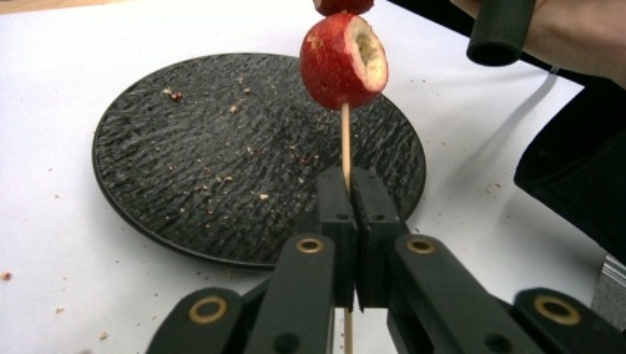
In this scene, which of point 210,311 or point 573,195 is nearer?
point 210,311

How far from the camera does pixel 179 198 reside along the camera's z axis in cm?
17.2

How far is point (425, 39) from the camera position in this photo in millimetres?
439

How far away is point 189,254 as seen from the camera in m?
0.141

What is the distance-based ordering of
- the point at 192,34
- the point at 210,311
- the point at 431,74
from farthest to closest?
the point at 431,74, the point at 192,34, the point at 210,311

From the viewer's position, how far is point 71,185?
0.185m

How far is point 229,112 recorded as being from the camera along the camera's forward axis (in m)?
0.238

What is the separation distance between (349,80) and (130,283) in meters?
0.138

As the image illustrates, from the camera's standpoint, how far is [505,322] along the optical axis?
0.049 meters

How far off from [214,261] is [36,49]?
0.916ft

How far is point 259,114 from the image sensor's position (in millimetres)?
244

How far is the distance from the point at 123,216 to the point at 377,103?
0.196m

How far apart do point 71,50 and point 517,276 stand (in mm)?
388

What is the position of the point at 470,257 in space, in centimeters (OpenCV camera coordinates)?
(9.5, 4.9, 19.1)

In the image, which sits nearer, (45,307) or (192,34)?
(45,307)

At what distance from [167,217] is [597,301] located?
24.2 centimetres

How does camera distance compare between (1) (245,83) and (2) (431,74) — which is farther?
(2) (431,74)

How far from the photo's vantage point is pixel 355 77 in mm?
92

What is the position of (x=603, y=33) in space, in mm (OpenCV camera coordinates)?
(134, -66, 146)

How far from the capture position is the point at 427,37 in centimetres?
44.3

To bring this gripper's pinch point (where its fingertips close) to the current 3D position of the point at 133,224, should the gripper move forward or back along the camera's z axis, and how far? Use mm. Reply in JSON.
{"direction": "forward", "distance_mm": 34}

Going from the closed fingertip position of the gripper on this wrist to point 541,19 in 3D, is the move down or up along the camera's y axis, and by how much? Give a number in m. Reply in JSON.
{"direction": "up", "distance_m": 0.083}

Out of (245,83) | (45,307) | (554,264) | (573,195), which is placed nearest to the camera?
(45,307)

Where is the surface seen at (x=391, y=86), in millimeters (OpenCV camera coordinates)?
(83, -93, 329)

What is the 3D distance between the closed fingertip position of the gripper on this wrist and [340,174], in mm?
8

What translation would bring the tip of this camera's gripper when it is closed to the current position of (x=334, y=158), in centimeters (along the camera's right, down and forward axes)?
(0.5, -1.9, 10.9)

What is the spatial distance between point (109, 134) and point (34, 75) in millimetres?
129
